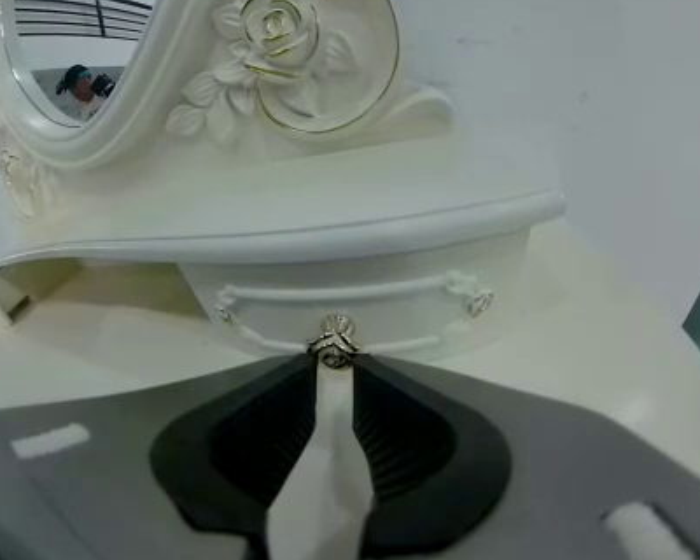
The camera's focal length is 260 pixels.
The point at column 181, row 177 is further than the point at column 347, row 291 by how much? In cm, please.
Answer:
The point at column 181, row 177 is farther by 9.8 centimeters.
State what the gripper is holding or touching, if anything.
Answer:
The gripper's fingertips are at the ornate metallic knob of the drawer and appear to be touching it.
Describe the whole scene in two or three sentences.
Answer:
A white, ornate piece of furniture that looks like a dressing table stands against a pale wall, with carved flowers, a mirror and a small drawer. A gripper with black ridged fingers reaches in from the bottom of the view toward the front of the drawer. A person wearing something dark on their head shows in the mirror.
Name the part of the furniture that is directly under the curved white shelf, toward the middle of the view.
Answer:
A small white drawer
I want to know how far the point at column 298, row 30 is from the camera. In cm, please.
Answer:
12.1 centimeters.
